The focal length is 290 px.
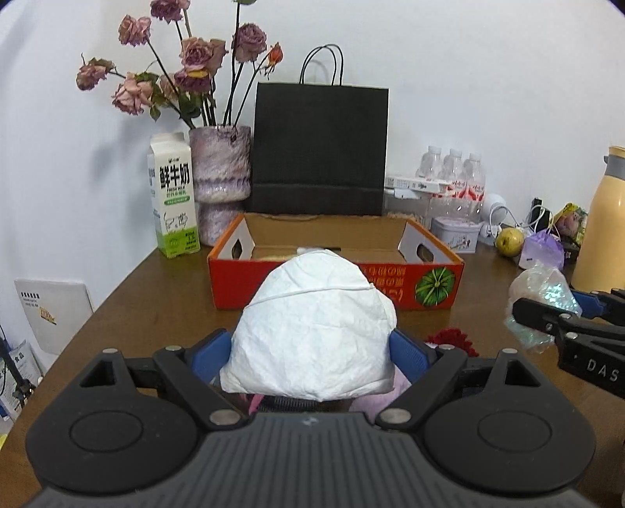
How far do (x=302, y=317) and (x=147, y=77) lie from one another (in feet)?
1.741

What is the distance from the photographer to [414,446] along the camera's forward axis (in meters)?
0.048

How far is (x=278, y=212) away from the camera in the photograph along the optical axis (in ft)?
1.805

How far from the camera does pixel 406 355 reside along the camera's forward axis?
0.123 m

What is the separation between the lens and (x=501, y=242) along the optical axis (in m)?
0.567

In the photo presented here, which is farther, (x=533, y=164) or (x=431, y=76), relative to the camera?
(x=533, y=164)

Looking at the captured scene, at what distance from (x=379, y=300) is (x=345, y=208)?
423 millimetres

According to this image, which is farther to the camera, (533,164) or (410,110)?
(533,164)

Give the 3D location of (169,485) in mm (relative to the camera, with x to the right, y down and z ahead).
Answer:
(-25, 39, 35)

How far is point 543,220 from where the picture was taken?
2.124 feet

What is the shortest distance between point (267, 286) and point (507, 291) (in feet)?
1.494

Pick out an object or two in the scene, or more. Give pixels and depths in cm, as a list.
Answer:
- black bag (320, 149): 51.4 cm
- red box (236, 285): 34.2 cm
- table (129, 289): 39.0 cm

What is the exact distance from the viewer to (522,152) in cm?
63.4

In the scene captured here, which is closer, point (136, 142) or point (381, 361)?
point (381, 361)

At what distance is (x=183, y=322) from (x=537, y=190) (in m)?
0.969

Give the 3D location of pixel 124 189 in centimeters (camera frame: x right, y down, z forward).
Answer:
(-46.9, -17.7, 60.6)

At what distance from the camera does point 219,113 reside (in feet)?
1.884

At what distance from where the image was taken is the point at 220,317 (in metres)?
0.345
